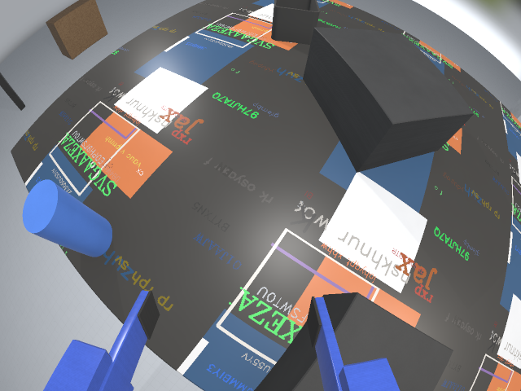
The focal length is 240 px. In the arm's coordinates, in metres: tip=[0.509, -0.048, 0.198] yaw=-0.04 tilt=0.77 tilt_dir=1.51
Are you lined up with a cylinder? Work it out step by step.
Cylinder: pixel (65, 220)
Going straight down, the gripper lands at: (240, 301)
Offset right in the picture ≈ -0.131 m
Offset up in the picture ≈ 0.043 m
Picture right, in the arm's axes = (cos(yaw), sin(yaw)) = (cos(-0.04), sin(-0.04)) = (0.999, -0.040)
Picture up, in the arm's axes = (-sin(yaw), cos(yaw)) = (0.040, 0.999)
Move = offset right · picture right + offset up · picture up = -0.131 · (0.999, -0.040) + 0.043 · (0.040, 0.999) = (-0.129, 0.048) m
New position = tip + move = (0.509, -0.048) + (-0.129, 0.048) = (0.380, 0.000) m
Length of the move = √((-0.129)² + 0.048²) = 0.138 m
Lined up (within 0.02 m)? 0.138 ≥ 0.02, so no
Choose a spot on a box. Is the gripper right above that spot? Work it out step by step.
Box: pixel (382, 95)
Going straight down, the gripper lands at: (240, 301)
Offset right in the picture ≈ 0.120 m
Offset up in the picture ≈ 0.161 m
Picture right, in the arm's axes = (cos(yaw), sin(yaw)) = (cos(-0.04), sin(-0.04)) = (0.999, -0.040)
Picture up, in the arm's axes = (-sin(yaw), cos(yaw)) = (0.040, 0.999)
Move = offset right · picture right + offset up · picture up = 0.120 · (0.999, -0.040) + 0.161 · (0.040, 0.999) = (0.126, 0.156) m
New position = tip + move = (0.509, -0.048) + (0.126, 0.156) = (0.635, 0.108) m
Length of the move = √(0.126² + 0.156²) = 0.201 m
Lined up (within 0.02 m)? 0.201 ≥ 0.02, so no
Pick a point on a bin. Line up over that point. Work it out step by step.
Bin: pixel (295, 20)
Going straight down, the gripper lands at: (240, 301)
Offset right in the picture ≈ 0.066 m
Offset up in the picture ≈ 0.380 m
Picture right, in the arm's axes = (cos(yaw), sin(yaw)) = (cos(-0.04), sin(-0.04)) = (0.999, -0.040)
Picture up, in the arm's axes = (-sin(yaw), cos(yaw)) = (0.040, 0.999)
Move = offset right · picture right + offset up · picture up = 0.066 · (0.999, -0.040) + 0.380 · (0.040, 0.999) = (0.081, 0.377) m
New position = tip + move = (0.509, -0.048) + (0.081, 0.377) = (0.590, 0.329) m
Length of the move = √(0.081² + 0.377²) = 0.386 m
Lined up before the move (within 0.02 m)? 0.386 ≥ 0.02, so no
